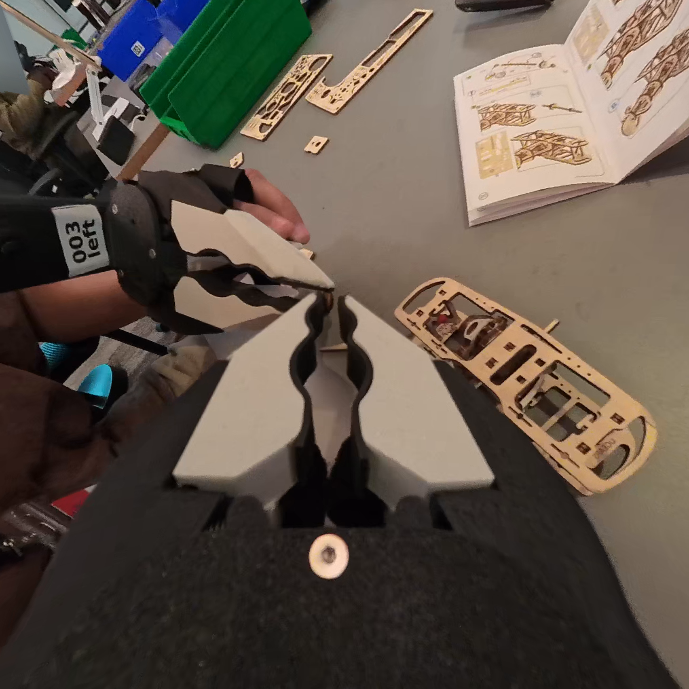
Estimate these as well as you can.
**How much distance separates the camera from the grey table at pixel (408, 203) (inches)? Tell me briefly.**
11.7 inches, roughly.

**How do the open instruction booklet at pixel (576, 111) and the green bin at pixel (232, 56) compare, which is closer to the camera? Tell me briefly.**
Looks like the open instruction booklet.

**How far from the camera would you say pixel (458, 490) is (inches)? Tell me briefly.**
2.6 inches.

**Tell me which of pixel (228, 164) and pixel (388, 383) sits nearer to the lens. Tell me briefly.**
The nearer one is pixel (388, 383).

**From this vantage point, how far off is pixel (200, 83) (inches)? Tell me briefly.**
The camera is 19.1 inches from pixel (200, 83).

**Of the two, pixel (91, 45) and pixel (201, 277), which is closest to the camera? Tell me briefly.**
Pixel (201, 277) sits closer.

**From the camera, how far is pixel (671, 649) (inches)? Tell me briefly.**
5.5 inches or so.

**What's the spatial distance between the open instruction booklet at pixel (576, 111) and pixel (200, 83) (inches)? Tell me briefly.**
Looks like 20.6 inches.

